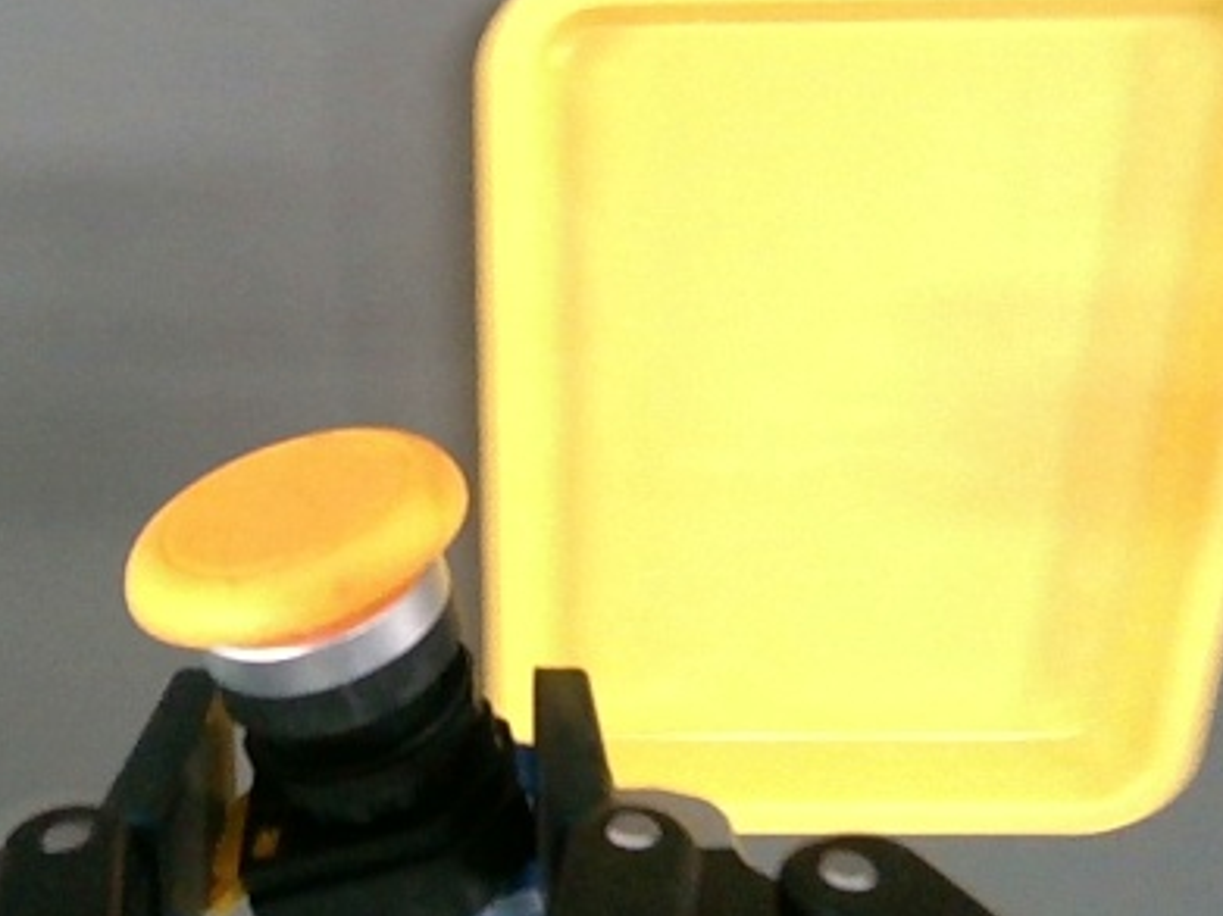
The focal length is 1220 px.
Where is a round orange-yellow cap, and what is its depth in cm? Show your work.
Position in the image: (301, 539)
Edge pixels: (125, 601), (466, 487)
Size in pixels = sqrt((466 - 125)^2 + (601 - 487)^2) = 360 px
Real size: about 4.1 cm
Depth = focal length * real size / size in pixels = 1220 * 4.1 / 360 = 13.9 cm
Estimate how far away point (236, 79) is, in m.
0.41
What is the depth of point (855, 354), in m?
0.43
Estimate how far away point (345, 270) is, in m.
0.43
